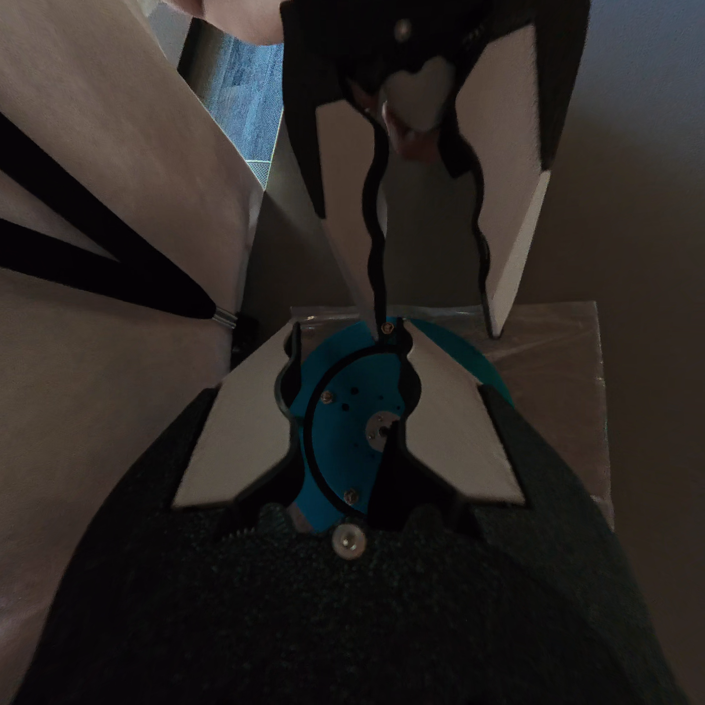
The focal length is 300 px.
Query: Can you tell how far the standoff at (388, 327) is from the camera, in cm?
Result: I'd say 15.2 cm.
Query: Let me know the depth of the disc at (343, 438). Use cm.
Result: It's 15.4 cm away.
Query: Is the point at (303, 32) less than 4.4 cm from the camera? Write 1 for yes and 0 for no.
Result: 0
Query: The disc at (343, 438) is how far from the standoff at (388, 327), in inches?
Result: 2.5 in or so.
